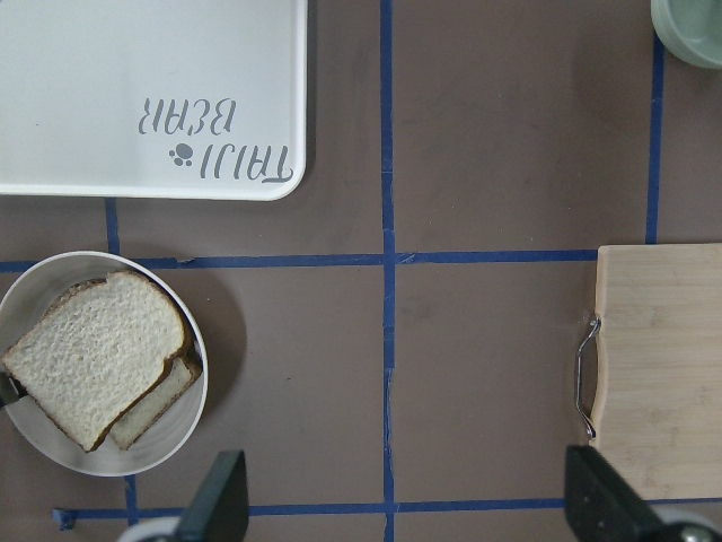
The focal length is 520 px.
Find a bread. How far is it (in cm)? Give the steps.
Location: (106, 343)
Edge pixels: (42, 409), (159, 289)
Span in pixels = sqrt((159 - 42)^2 + (409 - 289)^2) = 168 px
True span: about 13.6 cm
Distance = focal length * true span / span in pixels = 520 * 13.6 / 168 = 42.1 cm
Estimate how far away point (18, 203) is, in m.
0.459
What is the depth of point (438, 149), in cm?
45.9
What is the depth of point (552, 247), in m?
0.471
